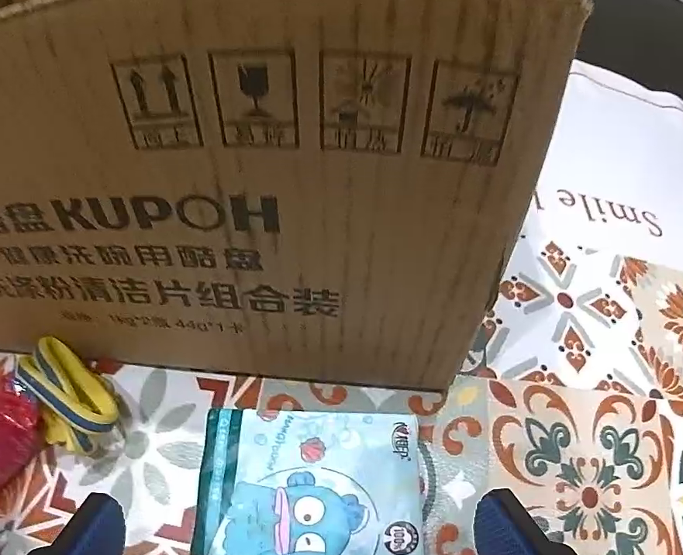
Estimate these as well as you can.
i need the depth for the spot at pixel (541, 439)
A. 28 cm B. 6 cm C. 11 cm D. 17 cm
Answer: D. 17 cm
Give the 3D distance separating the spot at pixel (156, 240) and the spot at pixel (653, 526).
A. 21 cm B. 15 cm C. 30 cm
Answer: A. 21 cm
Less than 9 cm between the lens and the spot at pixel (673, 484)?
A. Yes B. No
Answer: B. No
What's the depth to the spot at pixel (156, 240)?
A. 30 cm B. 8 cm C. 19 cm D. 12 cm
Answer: D. 12 cm
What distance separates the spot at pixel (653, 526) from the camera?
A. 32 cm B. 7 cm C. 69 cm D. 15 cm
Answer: D. 15 cm
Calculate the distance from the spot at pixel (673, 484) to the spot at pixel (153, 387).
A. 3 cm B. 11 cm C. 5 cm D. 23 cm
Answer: D. 23 cm
